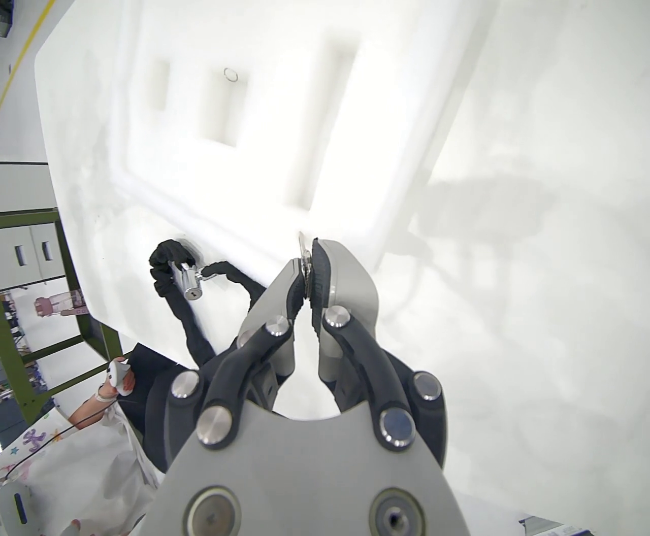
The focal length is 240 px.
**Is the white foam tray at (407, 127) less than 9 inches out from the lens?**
Yes

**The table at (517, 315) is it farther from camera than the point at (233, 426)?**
Yes

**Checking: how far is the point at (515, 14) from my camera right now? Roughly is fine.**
4 inches

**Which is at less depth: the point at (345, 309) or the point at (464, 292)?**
The point at (345, 309)

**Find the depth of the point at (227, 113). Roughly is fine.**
8 inches

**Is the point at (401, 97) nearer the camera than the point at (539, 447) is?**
Yes

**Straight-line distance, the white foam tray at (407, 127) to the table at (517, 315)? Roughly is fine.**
5 inches

